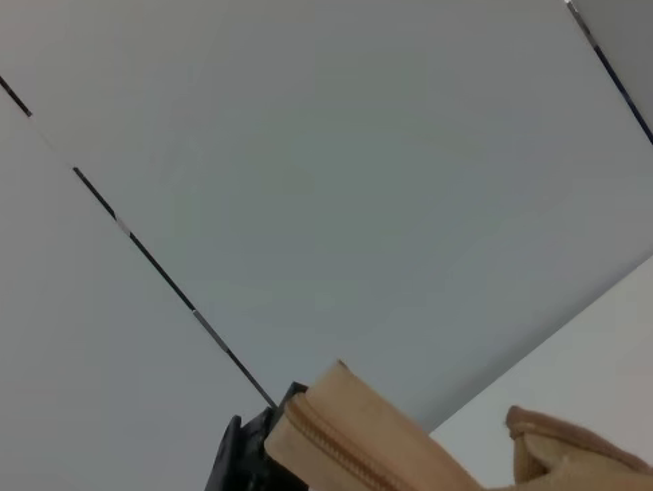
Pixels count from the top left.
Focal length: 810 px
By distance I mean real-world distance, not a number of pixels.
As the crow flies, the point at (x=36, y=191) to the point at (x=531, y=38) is 40.5 cm.
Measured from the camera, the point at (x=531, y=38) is 65.8 cm away.
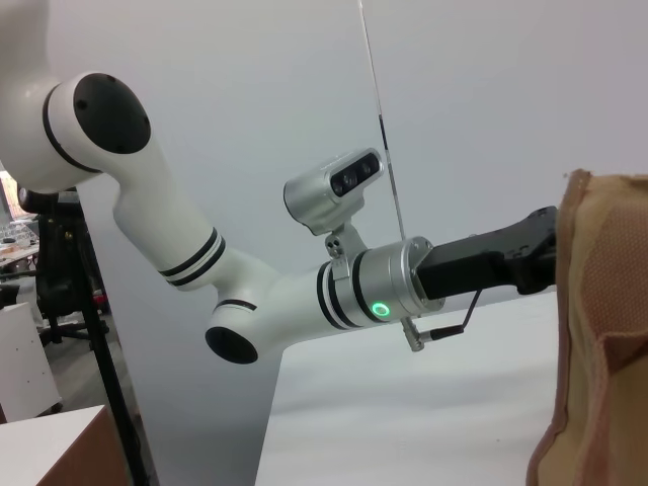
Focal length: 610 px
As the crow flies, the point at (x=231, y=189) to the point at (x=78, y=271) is 94.0 cm.
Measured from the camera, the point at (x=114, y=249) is 82.5 cm away.
